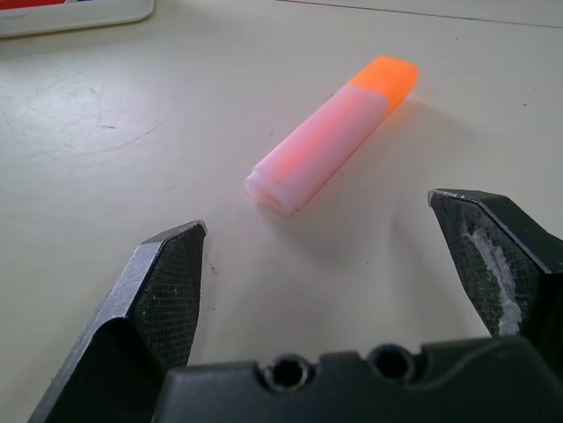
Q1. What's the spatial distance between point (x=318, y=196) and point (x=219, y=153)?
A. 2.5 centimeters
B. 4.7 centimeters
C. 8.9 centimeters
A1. B

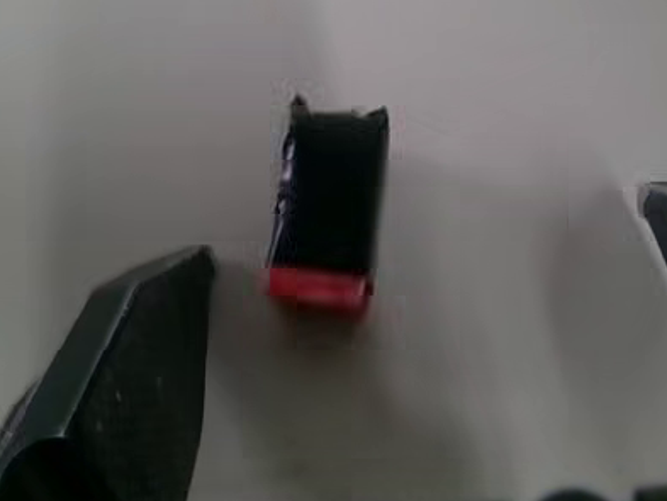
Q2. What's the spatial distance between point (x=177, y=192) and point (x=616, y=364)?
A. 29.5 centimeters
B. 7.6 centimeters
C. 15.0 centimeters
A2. B

